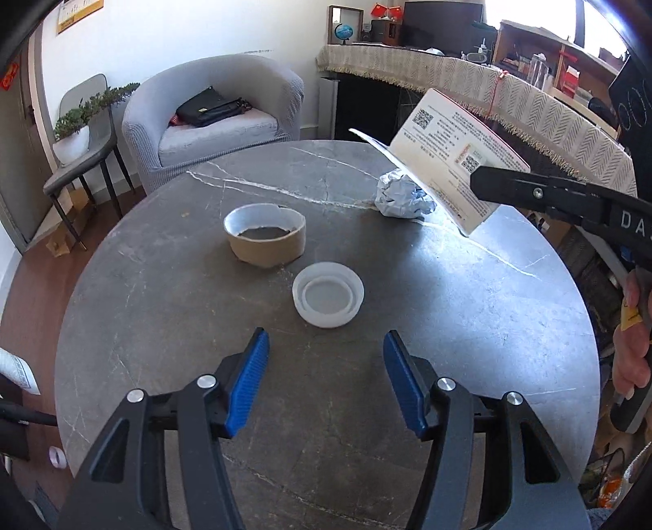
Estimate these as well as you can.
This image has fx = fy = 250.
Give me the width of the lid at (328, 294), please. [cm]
Around 4.2 centimetres, I'd say.

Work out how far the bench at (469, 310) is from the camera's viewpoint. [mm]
I'd estimate 147 millimetres.

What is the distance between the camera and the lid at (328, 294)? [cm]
About 14.6 centimetres.

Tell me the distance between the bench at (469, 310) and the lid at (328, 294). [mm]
It comes to 96 millimetres.

